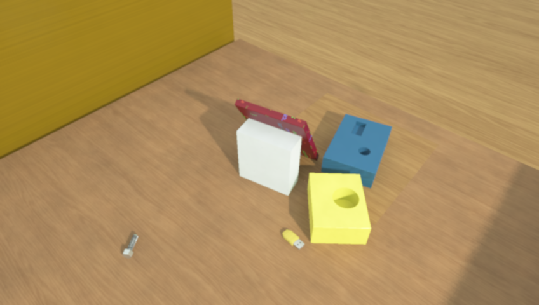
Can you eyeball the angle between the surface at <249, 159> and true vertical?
0 degrees
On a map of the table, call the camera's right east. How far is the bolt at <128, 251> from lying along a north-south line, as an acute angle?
6 degrees
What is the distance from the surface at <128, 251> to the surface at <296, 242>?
9 inches
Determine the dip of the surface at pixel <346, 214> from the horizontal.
0 degrees
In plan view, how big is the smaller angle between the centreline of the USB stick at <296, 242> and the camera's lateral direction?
47 degrees
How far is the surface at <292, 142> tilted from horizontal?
1 degree
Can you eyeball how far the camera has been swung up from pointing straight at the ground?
46 degrees
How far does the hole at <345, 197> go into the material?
1 inch
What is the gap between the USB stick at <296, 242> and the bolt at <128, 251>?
8 inches
